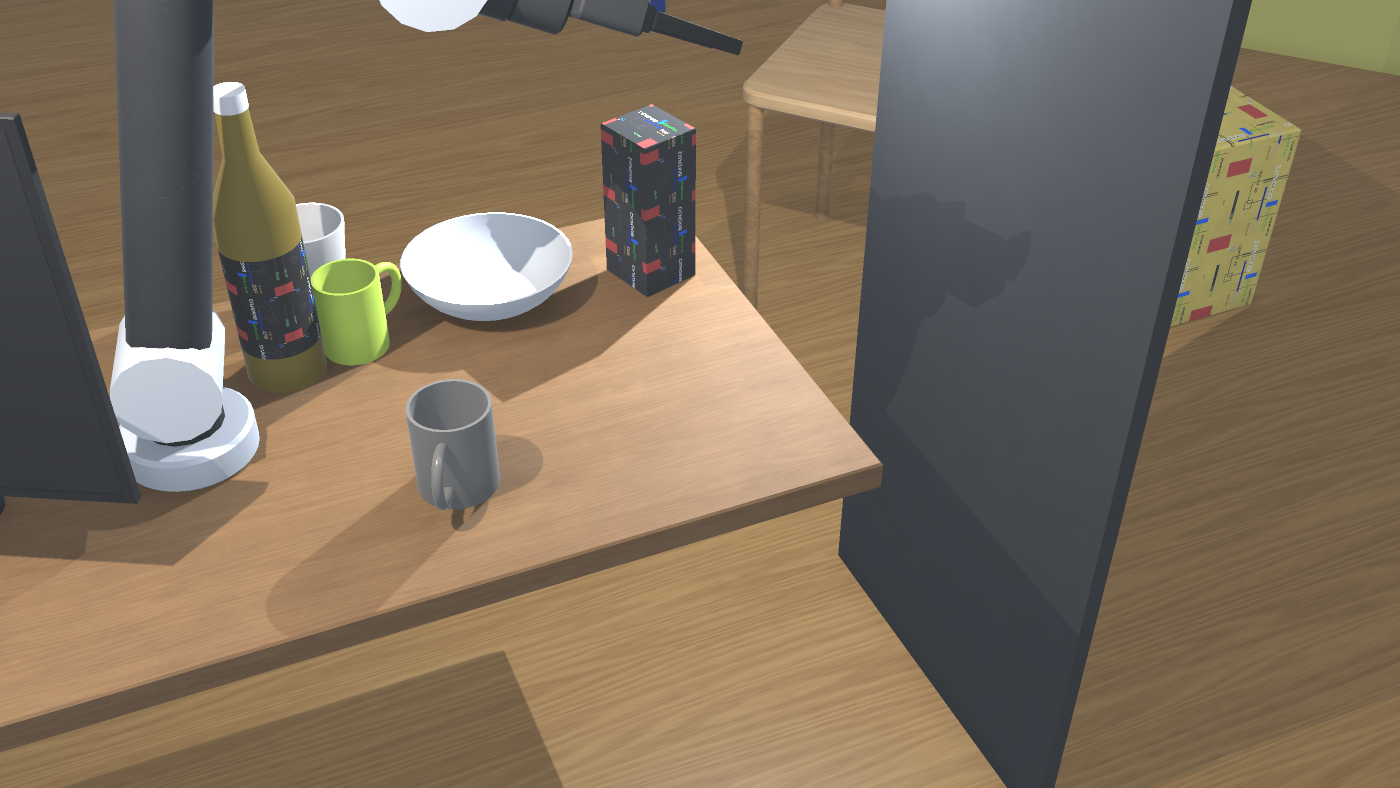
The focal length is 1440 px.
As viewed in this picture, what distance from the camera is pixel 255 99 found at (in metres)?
3.387

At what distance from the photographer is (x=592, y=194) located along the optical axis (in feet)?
9.994

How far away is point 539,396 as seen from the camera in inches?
54.73

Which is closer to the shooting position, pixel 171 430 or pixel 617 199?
pixel 171 430

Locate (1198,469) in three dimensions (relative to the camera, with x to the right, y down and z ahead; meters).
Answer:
(0.816, 0.124, 2.356)

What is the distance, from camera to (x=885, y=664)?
202.5cm

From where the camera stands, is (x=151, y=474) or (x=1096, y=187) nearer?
(x=151, y=474)

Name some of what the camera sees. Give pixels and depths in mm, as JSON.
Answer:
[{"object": "box", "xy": [649, 198], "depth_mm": 1453}, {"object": "bowl", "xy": [487, 265], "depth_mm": 1559}]

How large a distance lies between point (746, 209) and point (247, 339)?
1.330m

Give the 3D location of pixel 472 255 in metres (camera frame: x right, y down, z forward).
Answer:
(-0.246, -0.150, 1.559)

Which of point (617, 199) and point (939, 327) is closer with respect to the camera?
point (617, 199)

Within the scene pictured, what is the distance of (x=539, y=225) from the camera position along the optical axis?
5.085ft

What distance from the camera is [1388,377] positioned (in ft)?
8.377

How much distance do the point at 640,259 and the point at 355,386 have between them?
32.0 cm

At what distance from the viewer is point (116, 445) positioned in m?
1.111

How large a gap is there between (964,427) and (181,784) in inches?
43.30

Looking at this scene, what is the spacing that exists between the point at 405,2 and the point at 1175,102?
2.137 feet

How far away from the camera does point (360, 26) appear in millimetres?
3713
